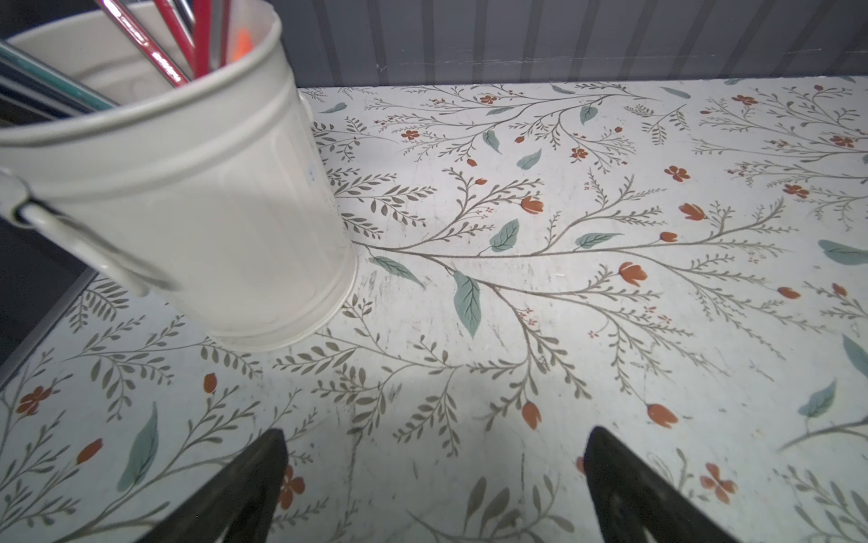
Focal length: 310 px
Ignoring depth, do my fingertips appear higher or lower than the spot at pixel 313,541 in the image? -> higher
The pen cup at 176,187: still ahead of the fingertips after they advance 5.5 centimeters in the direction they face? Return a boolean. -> false
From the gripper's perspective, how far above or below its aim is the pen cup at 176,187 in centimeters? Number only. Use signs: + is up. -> 6.8
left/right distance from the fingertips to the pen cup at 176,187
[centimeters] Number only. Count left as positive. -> 7.5
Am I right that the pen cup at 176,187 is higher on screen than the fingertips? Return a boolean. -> true
